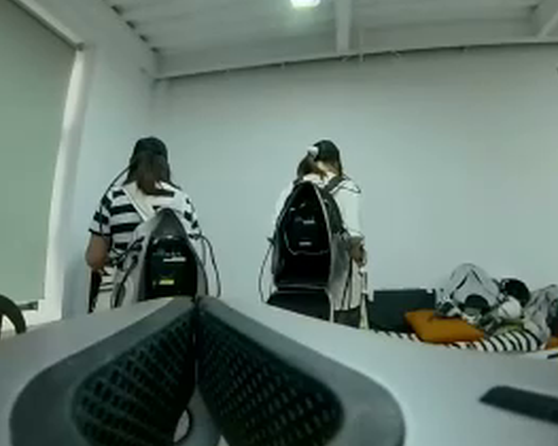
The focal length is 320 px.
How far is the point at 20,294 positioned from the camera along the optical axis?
2.481 m

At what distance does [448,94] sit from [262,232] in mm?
2755

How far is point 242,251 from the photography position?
153.53 inches

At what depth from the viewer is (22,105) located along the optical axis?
2166 mm

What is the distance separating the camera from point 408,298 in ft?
11.502

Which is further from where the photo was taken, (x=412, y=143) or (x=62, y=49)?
(x=412, y=143)

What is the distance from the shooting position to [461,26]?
3.246 m

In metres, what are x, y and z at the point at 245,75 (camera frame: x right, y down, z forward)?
(-0.393, -1.911, 3.876)

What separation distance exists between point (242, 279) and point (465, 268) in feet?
8.024

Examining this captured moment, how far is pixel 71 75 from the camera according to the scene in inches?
105.73

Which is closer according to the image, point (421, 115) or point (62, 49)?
point (62, 49)

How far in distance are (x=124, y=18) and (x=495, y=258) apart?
503.0 cm

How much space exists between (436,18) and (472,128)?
4.357 ft

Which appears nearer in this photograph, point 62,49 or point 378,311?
point 62,49

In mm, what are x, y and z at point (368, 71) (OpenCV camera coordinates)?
(1146, -1782, 3648)

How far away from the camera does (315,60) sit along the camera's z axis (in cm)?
374.1

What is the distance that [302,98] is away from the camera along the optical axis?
148.73 inches

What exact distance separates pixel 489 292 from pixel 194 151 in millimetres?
3669

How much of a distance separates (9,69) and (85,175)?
1312 millimetres

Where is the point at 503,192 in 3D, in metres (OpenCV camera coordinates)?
(2.591, -0.245, 3.497)

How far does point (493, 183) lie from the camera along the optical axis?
138.32 inches
